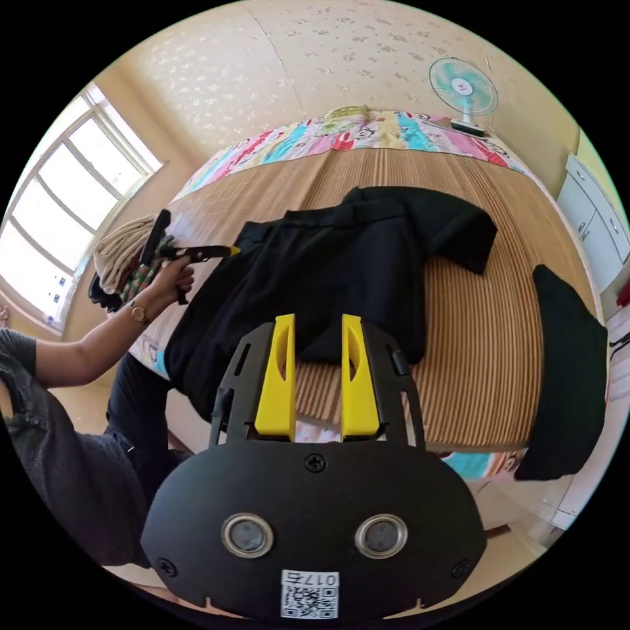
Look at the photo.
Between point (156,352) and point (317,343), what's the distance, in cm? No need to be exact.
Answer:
My estimate is 43 cm.
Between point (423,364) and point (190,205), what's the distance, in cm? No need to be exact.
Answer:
My estimate is 106 cm.
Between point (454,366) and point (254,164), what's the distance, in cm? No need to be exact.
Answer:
My estimate is 97 cm.
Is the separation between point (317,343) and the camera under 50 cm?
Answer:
Yes
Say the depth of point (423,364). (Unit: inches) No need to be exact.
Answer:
Approximately 8 in.
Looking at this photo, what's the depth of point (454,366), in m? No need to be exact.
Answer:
Looks like 0.19 m.
